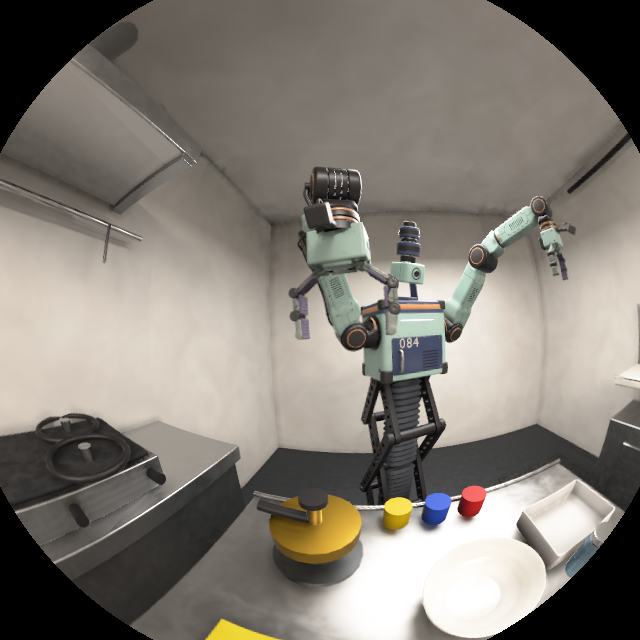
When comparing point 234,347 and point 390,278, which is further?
point 234,347

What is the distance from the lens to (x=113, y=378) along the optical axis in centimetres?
62.7

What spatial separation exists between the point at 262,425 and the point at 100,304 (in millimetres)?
1837

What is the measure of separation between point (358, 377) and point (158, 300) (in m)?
1.875

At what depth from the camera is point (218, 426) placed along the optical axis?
1332 mm

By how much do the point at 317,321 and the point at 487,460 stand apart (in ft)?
7.670

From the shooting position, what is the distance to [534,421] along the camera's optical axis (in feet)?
5.221

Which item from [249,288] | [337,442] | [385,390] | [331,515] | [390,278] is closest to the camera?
[390,278]

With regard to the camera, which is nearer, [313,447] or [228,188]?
[228,188]

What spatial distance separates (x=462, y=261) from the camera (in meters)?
1.976

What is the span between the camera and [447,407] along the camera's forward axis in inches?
75.42

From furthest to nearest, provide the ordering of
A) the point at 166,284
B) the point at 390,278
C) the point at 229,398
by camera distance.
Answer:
the point at 229,398, the point at 166,284, the point at 390,278

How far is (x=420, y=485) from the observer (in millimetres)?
693

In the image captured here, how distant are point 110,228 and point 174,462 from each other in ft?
3.065

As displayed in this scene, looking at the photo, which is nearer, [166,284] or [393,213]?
[166,284]

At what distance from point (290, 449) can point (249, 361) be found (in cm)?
122.4

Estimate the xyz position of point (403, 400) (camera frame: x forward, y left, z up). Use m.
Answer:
(0.747, -0.318, -0.306)

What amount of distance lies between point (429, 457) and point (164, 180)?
2858 millimetres

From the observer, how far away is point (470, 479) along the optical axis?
119.3 cm

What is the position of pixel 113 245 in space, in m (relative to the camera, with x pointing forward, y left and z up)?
(0.632, 0.946, 0.341)

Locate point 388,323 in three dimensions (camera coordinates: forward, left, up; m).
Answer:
(0.248, -0.081, -0.004)

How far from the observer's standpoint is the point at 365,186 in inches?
68.95

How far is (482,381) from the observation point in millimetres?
1845
